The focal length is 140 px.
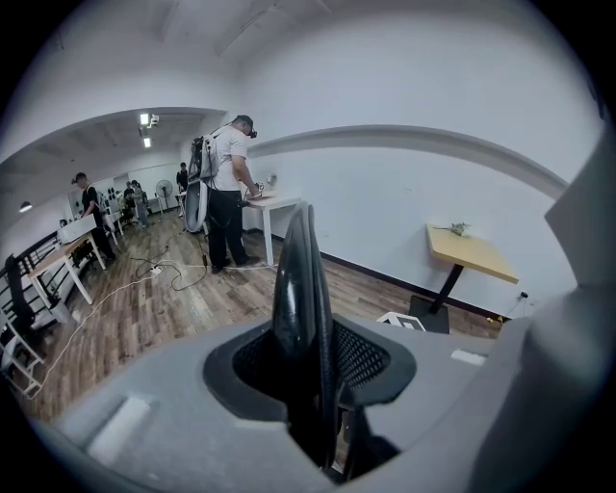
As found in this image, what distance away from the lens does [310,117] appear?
49.09 inches

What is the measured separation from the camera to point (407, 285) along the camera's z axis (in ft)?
4.441

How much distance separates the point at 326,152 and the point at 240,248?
4.921 ft

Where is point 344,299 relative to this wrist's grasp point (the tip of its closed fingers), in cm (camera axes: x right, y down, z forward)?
(34.7, 48.4, 119.7)

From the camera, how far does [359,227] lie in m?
1.522

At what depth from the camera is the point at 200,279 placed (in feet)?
4.866

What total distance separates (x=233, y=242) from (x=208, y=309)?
779 mm

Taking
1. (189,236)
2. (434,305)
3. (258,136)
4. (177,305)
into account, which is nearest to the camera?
(434,305)

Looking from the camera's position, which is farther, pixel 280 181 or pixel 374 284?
pixel 280 181

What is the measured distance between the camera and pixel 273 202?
1.566m

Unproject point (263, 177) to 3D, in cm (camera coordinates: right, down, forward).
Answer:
(-70.2, -106.6, 218.1)

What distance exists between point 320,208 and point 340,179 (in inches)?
17.00

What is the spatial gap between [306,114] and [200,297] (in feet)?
7.293

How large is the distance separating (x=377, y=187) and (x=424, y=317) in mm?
1270

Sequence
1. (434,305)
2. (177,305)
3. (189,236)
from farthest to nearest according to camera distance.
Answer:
(189,236) → (177,305) → (434,305)

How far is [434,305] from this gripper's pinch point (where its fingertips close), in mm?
1489

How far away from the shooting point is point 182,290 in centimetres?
129.2

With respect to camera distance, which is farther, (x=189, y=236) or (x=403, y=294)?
(x=189, y=236)

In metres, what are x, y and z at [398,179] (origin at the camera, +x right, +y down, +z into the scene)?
(0.827, -0.575, 1.116)

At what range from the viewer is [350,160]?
132.1 centimetres

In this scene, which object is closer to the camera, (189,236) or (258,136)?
(258,136)

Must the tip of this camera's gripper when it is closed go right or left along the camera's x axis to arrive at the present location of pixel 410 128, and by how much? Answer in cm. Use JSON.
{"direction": "right", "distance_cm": 82.8}

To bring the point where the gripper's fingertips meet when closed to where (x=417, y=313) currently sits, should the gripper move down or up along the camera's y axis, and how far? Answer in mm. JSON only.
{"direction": "down", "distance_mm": 577}

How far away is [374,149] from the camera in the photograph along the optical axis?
1.145 meters

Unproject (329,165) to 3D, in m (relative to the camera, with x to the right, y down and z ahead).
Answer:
(0.251, -0.863, 1.474)

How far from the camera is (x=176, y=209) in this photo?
4894 millimetres

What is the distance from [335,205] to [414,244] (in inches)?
36.31
